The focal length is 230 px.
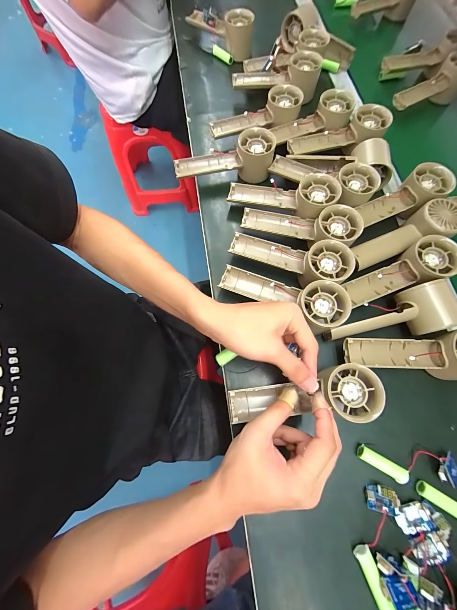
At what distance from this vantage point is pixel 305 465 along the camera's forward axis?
189 mm

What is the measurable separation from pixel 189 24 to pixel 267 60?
0.23 meters

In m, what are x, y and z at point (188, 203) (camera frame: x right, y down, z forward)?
(-0.210, -0.533, 1.227)

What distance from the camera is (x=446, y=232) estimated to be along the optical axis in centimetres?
30.3

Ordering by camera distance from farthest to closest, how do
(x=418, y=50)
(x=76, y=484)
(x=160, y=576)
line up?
(x=160, y=576)
(x=418, y=50)
(x=76, y=484)

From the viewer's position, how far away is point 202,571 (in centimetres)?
57.3

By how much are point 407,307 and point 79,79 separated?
9.119 ft

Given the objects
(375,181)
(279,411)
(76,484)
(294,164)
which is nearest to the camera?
(279,411)

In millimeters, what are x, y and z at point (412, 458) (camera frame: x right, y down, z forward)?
(205, 171, 260)

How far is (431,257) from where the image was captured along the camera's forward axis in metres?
0.30

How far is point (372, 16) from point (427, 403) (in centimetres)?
86.2

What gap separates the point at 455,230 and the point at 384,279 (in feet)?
0.35

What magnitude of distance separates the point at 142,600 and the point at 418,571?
1.981 ft

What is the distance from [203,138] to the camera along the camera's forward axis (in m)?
0.44

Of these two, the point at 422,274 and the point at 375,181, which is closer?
the point at 422,274

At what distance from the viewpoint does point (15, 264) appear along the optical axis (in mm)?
201

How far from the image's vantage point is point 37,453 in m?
0.22

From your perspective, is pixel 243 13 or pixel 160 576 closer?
pixel 243 13

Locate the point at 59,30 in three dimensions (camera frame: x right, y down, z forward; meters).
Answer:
(-0.455, -0.739, 0.631)

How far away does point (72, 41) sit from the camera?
0.64 m

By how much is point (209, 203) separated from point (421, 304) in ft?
1.09

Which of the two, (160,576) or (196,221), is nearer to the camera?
(160,576)

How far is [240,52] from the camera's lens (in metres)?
0.52
